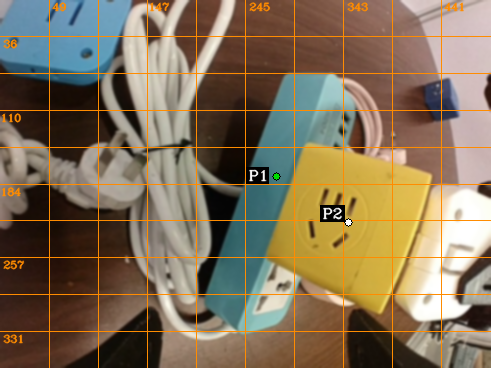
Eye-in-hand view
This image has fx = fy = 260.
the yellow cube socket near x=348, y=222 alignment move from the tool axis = 3.7 cm to the right, 3.6 cm up
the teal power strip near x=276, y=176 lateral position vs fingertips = 1.1 cm to the right
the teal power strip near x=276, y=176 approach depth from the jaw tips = 5.8 cm
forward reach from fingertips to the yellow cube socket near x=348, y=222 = 2.0 cm
